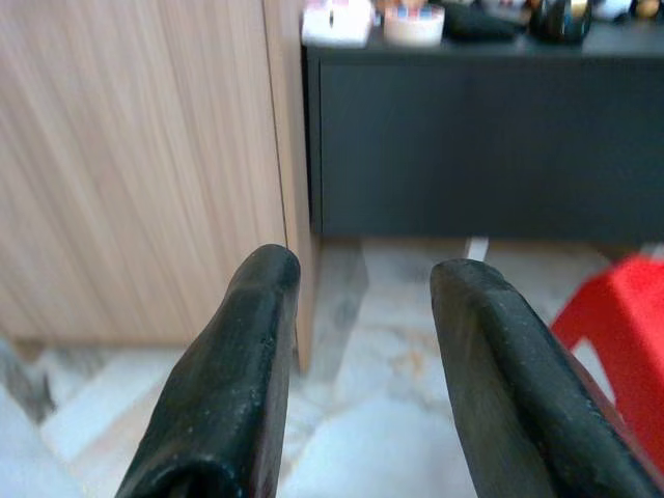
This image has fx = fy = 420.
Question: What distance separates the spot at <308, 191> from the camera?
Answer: ~0.765 meters

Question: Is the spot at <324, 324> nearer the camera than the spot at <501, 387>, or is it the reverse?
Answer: The spot at <501, 387>

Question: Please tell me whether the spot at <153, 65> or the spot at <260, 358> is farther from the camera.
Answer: The spot at <153, 65>

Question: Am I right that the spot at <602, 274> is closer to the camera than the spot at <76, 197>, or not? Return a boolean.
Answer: True

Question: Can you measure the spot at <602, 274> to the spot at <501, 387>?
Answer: ~0.459 meters

